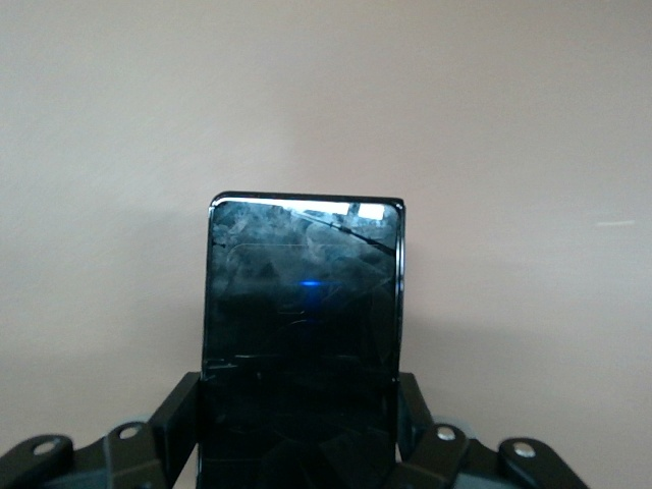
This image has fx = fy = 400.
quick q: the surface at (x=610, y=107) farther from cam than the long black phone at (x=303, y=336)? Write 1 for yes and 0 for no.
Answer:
1
